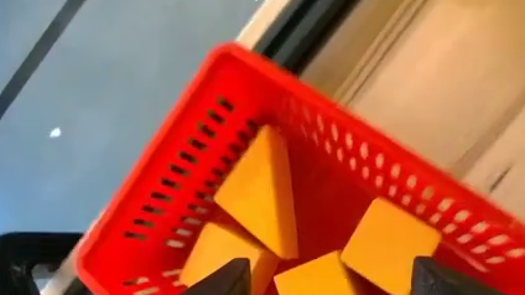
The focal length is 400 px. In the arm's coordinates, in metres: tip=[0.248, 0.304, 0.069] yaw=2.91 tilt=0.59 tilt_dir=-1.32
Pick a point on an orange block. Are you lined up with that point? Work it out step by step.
Orange block: at (394, 237)
Spot straight below the gripper: (362, 276)
Offset right in the image ≈ 0.012 m
Offset up in the image ≈ 0.014 m
Image right, in the arm's axes = (cos(yaw), sin(yaw)) = (cos(2.91), sin(2.91)) = (-0.973, 0.230)
Image up, in the arm's axes = (-sin(yaw), cos(yaw)) = (-0.230, -0.973)
Move = offset right × image right + offset up × image up = 0.012 × (-0.973, 0.230) + 0.014 × (-0.230, -0.973) = (-0.015, -0.011) m
Target = tip + move = (0.248, 0.304) + (-0.015, -0.011) = (0.233, 0.293) m
Distance to move = √((-0.015)² + (-0.011)²) = 0.019 m
Lined up (within 0.02 m)? 0.019 < 0.02, so yes
